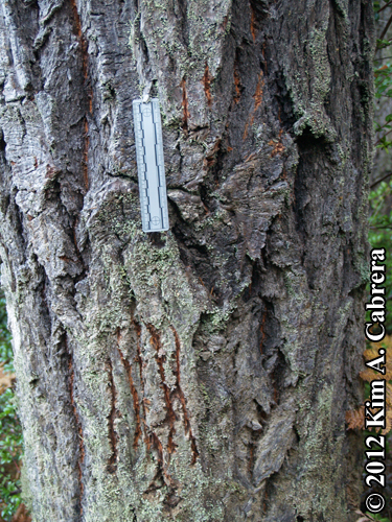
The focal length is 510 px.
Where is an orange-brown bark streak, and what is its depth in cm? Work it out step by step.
Pixel: (183, 399)
Opposite edges: (171, 326), (193, 463)
Size in the image = sqrt((193 - 171)^2 + (463 - 326)^2) = 139 px
Actual size: about 17.1 cm
Distance from the camera = focal length * actual size / size in the image = 510 * 17.1 / 139 = 62.7 cm
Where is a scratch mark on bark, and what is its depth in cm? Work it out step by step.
Pixel: (77, 425)
Opposite edges: (65, 337), (82, 513)
Size in the image = sqrt((82 - 65)^2 + (513 - 337)^2) = 177 px
Actual size: about 23.0 cm
Distance from the camera = focal length * actual size / size in the image = 510 * 23.0 / 177 = 66.3 cm
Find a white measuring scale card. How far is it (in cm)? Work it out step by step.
Pixel: (151, 165)
Opposite edges: (145, 102), (156, 231)
Size in the image = sqrt((156 - 145)^2 + (231 - 102)^2) = 129 px
Actual size: about 15.1 cm
Distance from the camera = focal length * actual size / size in the image = 510 * 15.1 / 129 = 59.7 cm
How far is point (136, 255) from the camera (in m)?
0.607
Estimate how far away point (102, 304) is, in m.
0.617
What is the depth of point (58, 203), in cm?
62.4
